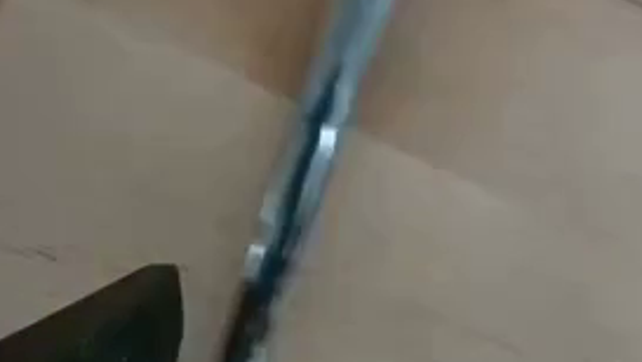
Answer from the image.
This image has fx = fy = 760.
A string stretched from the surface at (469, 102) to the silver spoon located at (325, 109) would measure 23 millimetres.
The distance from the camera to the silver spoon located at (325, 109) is 119 millimetres.
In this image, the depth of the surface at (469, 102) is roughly 120 millimetres.
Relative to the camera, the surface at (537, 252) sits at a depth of 121 millimetres.
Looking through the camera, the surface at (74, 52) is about 118 millimetres away.
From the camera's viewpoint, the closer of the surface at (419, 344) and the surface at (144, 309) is the surface at (144, 309).
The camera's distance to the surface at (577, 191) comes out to 121 millimetres.
